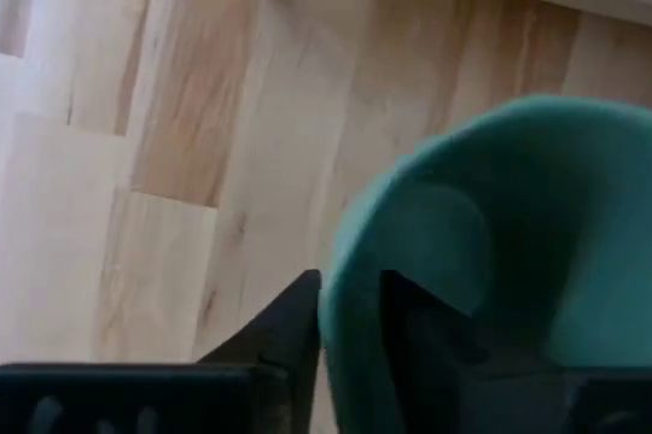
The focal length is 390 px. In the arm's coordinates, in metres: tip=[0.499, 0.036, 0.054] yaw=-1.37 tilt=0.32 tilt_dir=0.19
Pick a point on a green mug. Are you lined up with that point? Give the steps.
Green mug: at (511, 241)
Going straight down, the gripper lands at: (343, 260)
Offset right in the picture: about 0.060 m
Offset up in the picture: about 0.010 m
Picture right, in the arm's axes = (cos(yaw), sin(yaw)) = (cos(-1.37), sin(-1.37)) = (0.199, -0.980)
Picture up, in the arm's axes = (-sin(yaw), cos(yaw)) = (0.980, 0.199)
Move = offset right * picture right + offset up * picture up = 0.060 * (0.199, -0.980) + 0.010 * (0.980, 0.199) = (0.022, -0.057) m
Goal = tip + move = (0.499, 0.036) + (0.022, -0.057) = (0.521, -0.021) m
Length of the move = sqrt(0.022^2 + (-0.057)^2) = 0.061 m
Lined up (within 0.02 m)? 0.061 >= 0.02, so no
